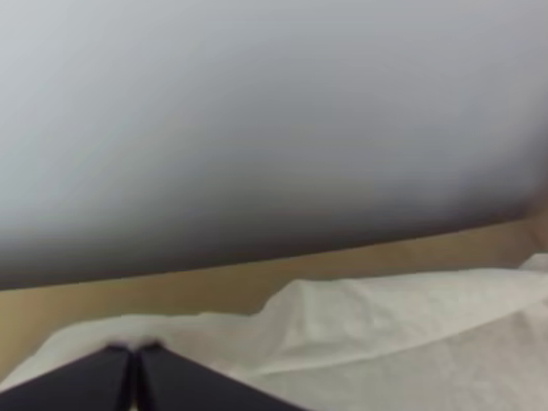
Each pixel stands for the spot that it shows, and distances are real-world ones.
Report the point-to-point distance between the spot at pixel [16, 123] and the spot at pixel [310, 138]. 0.253 metres
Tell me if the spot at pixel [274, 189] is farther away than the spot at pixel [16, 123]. Yes
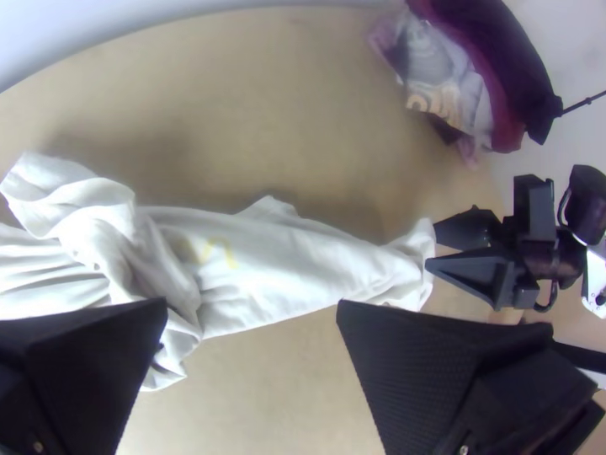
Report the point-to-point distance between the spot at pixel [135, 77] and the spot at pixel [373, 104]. 0.323 metres
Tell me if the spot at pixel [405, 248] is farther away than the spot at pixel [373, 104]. No
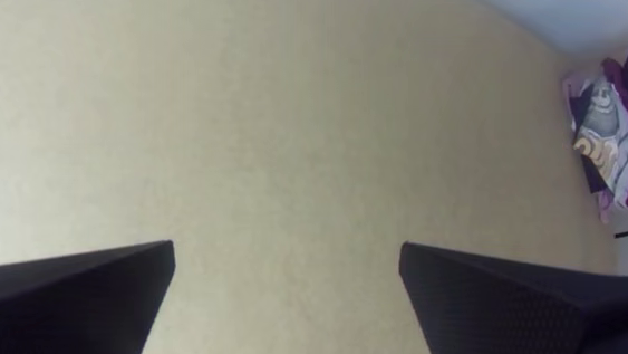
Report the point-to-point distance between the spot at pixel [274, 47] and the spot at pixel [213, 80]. 0.072 metres
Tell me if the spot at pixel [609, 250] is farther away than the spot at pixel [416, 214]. Yes
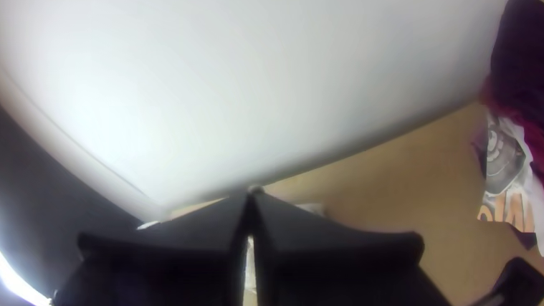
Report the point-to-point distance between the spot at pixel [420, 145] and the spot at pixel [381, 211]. 0.155 metres
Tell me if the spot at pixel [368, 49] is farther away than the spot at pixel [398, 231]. Yes
